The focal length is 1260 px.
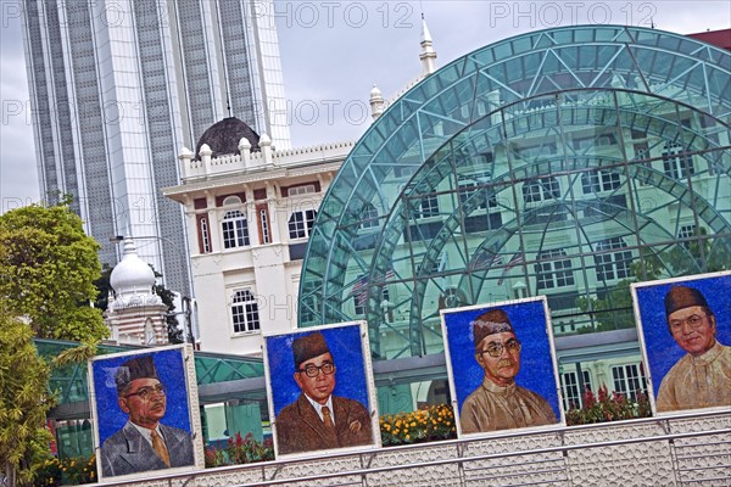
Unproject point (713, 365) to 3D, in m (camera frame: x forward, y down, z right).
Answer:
(25.95, 2.53, 7.18)

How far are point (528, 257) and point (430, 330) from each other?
3.03 metres

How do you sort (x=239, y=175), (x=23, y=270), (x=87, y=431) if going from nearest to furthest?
(x=87, y=431)
(x=23, y=270)
(x=239, y=175)

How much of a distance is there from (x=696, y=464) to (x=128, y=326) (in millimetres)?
49313

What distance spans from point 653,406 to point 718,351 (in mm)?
1744

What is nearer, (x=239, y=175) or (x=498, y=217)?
(x=498, y=217)

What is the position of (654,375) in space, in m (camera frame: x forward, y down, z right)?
(26.00, 2.73, 5.98)

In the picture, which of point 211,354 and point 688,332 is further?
point 211,354

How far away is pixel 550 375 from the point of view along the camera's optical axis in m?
26.3

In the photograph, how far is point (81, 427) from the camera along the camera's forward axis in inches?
1227

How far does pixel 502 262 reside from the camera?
31406 mm

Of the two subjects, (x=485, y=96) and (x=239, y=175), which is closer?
(x=485, y=96)

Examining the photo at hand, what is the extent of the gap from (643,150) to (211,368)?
12.5m

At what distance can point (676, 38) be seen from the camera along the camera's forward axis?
3269 centimetres

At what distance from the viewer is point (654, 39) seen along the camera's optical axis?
1298 inches

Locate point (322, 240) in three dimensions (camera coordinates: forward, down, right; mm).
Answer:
(35344, -86, -1215)

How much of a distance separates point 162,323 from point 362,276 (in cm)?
3876

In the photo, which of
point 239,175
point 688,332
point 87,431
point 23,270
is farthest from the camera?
point 239,175

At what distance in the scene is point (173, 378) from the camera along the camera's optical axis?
91.2ft

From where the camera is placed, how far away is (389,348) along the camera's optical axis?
31609 millimetres

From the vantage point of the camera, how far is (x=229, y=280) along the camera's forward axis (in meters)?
68.4

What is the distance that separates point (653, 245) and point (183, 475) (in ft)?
41.8

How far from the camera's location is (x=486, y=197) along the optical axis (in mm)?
31922
